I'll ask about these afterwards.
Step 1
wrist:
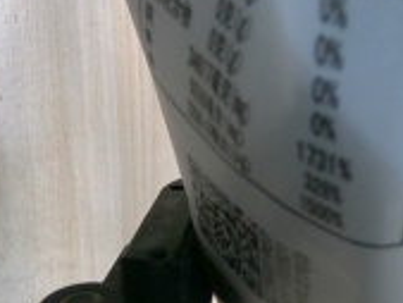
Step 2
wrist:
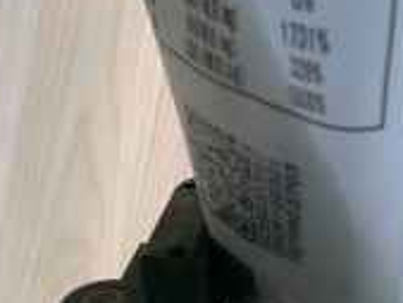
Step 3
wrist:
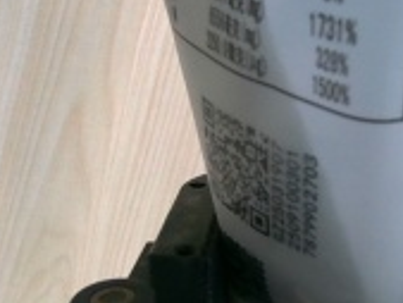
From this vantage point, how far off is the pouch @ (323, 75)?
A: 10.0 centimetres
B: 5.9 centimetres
B
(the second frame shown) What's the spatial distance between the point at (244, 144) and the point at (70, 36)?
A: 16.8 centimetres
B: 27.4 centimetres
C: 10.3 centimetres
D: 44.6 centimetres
A
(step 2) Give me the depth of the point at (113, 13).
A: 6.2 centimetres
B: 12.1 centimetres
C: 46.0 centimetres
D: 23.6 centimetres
D
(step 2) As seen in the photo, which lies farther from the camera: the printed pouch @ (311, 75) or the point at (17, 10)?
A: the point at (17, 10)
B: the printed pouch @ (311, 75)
A
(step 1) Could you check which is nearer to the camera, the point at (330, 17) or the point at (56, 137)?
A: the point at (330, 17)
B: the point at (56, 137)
A
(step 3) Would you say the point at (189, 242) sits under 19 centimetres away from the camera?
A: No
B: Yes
B
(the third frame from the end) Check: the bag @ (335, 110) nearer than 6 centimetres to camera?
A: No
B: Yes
B
